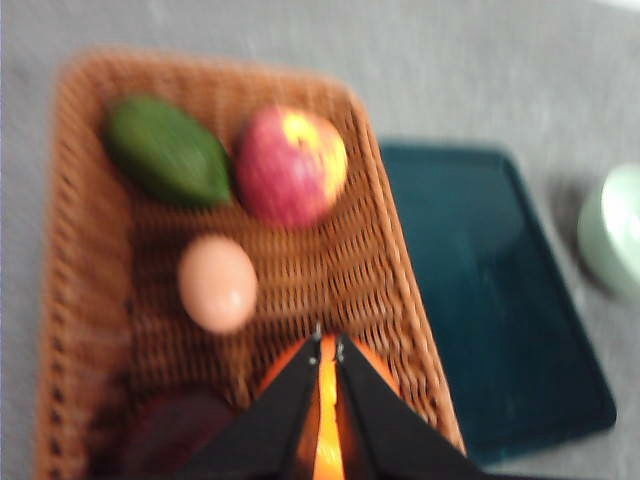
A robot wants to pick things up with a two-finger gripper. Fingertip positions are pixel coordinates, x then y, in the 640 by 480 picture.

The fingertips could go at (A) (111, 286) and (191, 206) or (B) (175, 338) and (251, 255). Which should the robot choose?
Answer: B

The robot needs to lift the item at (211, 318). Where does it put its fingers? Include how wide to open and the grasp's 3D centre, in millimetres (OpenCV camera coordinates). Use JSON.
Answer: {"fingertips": [[156, 288], [266, 299]], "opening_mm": 65, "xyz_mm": [-73, 34, 279]}

